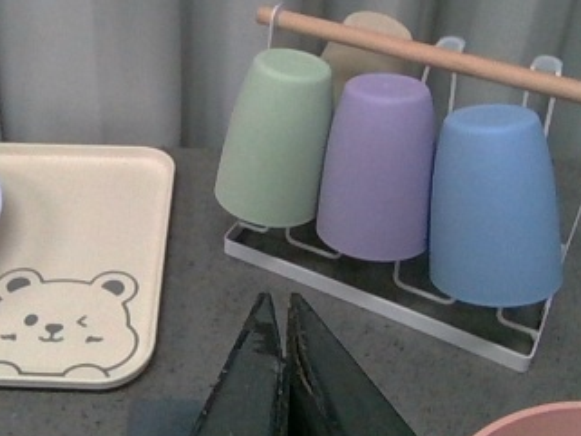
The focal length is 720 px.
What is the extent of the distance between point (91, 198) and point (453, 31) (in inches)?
14.46

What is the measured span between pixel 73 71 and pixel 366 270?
1.029 feet

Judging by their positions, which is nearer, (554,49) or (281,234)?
(281,234)

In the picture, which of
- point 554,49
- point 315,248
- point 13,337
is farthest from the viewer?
point 554,49

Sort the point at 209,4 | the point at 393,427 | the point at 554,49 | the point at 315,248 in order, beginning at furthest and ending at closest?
the point at 554,49 → the point at 209,4 → the point at 315,248 → the point at 393,427

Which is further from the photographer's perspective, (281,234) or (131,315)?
(281,234)

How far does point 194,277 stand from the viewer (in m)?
0.547

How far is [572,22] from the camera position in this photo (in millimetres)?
690

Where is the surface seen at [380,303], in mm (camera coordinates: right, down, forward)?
(62, 59, 527)

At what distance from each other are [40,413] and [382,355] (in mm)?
224

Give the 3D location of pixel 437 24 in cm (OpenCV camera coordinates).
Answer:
(13.7, -18.3, 68.5)

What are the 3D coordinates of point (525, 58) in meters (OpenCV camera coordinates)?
(0.210, -0.145, 0.667)

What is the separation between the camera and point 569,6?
66.8 centimetres

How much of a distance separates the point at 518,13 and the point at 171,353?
1.385 ft

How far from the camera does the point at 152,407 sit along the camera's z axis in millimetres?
433

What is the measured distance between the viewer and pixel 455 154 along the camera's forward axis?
436mm

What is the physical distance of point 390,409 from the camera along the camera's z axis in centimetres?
7.9

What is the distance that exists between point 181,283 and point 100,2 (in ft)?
0.817

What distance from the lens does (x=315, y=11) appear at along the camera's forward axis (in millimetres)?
654

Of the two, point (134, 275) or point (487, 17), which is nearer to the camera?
point (134, 275)

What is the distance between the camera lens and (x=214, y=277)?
21.59 inches

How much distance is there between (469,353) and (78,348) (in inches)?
10.31

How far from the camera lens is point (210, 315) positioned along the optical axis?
51.7 cm
